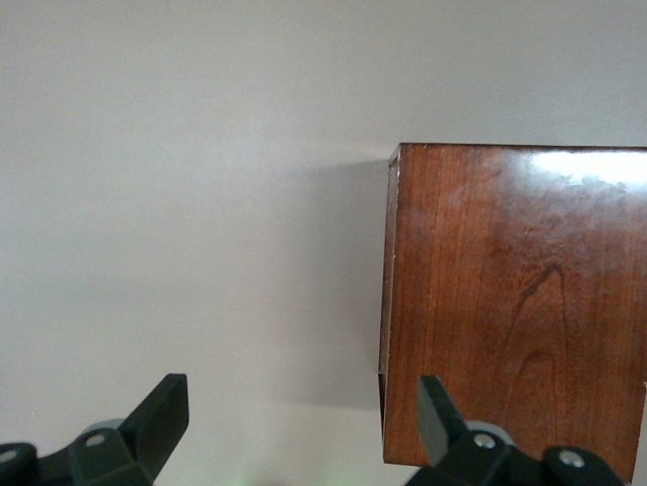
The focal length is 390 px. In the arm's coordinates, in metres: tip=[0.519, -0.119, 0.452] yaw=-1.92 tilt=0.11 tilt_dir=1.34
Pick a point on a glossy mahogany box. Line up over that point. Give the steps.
Glossy mahogany box: pixel (516, 255)
Spot straight below the gripper: (351, 257)
Offset right in the picture ≈ 0.172 m
Offset up in the picture ≈ 0.027 m
Picture right, in the arm's axes = (cos(yaw), sin(yaw)) = (cos(-1.92), sin(-1.92)) = (-0.342, -0.940)
Picture up, in the arm's axes = (-sin(yaw), cos(yaw)) = (0.940, -0.342)
Move = offset right × picture right + offset up × picture up = 0.172 × (-0.342, -0.940) + 0.027 × (0.940, -0.342) = (-0.033, -0.171) m
New position = tip + move = (0.519, -0.119) + (-0.033, -0.171) = (0.486, -0.290) m
Length of the move = √((-0.033)² + (-0.171)²) = 0.174 m
Lined up already (within 0.02 m)? 0.174 ≥ 0.02, so no
